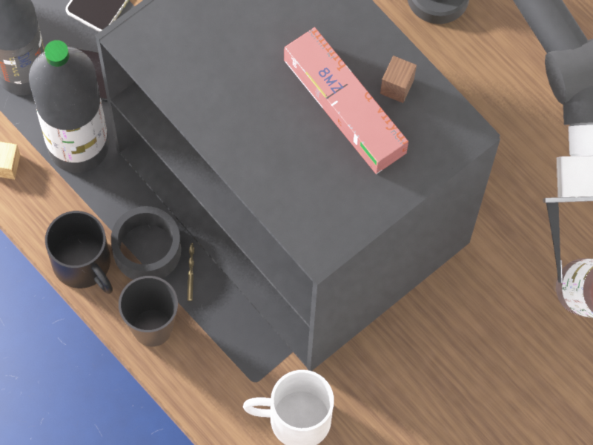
How far does the camera sit from the mug at (297, 408)? I need it in m. Return JSON.
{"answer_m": 2.63}
For this image, determine the depth of the box at (345, 100). I need it in m. Return JSON.
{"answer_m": 2.34}
For this image, determine the depth of point (337, 287). I need it in m. Return JSON.
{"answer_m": 2.38}
Please estimate how far the bottle at (69, 107) lies from the mug at (297, 408). I need it in m. Return JSON.
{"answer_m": 0.51}
From the camera's point of view, is point (125, 0) or point (320, 114) farther away? Return JSON.
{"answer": "point (125, 0)"}
The bottle at (69, 107) is how far from the camera? I need it in m. Return JSON.
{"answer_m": 2.54}
